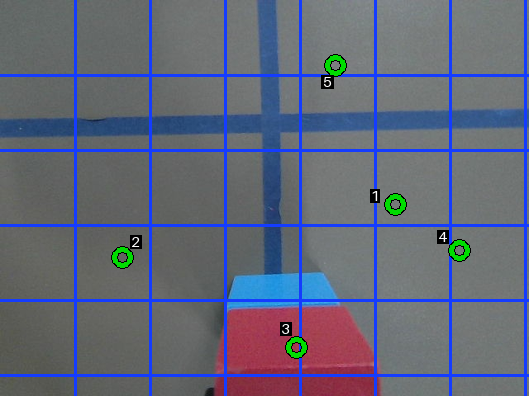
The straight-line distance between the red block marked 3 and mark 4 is 13 cm.
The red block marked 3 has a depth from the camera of 13 cm.
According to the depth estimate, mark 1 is 21 cm from the camera.
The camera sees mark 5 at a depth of 21 cm.
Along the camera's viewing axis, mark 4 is 21 cm out.
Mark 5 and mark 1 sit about 8 cm from each other.
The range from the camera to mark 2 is 22 cm.
